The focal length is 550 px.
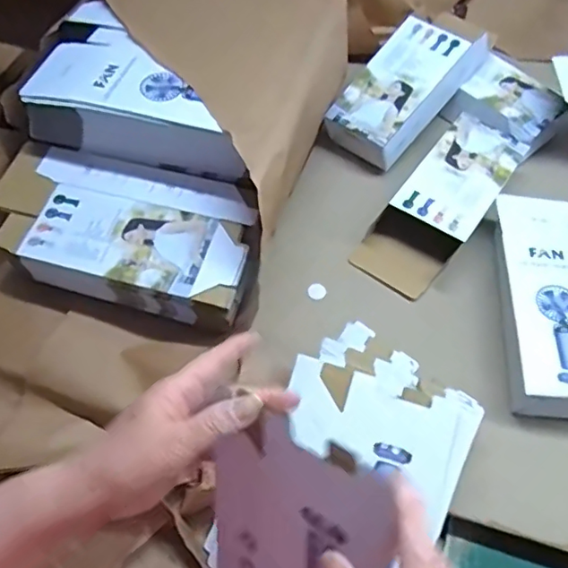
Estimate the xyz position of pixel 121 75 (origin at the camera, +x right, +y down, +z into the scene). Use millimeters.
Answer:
(-174, -223, 591)

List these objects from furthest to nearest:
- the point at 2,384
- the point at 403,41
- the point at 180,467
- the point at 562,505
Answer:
the point at 403,41 > the point at 2,384 > the point at 562,505 > the point at 180,467

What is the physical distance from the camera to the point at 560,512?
515 millimetres

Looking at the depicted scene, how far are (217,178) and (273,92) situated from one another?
0.388ft

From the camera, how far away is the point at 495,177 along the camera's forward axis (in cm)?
66.8

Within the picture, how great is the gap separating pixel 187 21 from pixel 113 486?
537 millimetres

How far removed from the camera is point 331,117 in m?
0.726

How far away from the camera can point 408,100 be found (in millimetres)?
699

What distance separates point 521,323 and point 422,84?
334mm

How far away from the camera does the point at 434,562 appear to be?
24.9 centimetres

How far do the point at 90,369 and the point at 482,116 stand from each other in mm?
577

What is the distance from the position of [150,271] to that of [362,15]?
52.1 centimetres

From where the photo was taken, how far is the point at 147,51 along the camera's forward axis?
2.004 feet

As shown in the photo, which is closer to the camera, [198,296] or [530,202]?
[198,296]

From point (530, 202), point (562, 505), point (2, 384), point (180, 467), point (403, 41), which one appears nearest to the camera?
point (180, 467)

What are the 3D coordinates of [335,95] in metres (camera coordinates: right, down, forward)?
(0.066, -0.240, 0.704)

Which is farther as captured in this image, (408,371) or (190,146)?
(190,146)

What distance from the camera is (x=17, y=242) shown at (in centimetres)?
58.4

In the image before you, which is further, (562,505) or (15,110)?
(15,110)

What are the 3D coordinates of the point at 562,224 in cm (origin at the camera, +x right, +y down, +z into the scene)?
(32.1, -6.9, 63.7)

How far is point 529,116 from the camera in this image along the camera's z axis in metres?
0.735

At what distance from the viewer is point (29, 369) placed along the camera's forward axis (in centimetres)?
57.3

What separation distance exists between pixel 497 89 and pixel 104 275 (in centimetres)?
57.8
